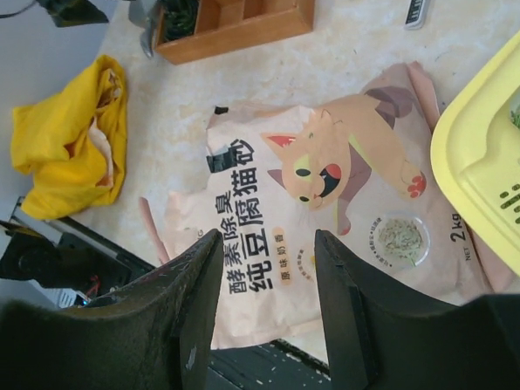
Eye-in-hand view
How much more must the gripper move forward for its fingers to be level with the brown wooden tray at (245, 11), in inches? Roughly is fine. 16 in
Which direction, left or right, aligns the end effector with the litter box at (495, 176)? Right
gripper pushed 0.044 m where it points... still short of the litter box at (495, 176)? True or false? True
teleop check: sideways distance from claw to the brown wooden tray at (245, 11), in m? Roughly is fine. 0.04 m to the left
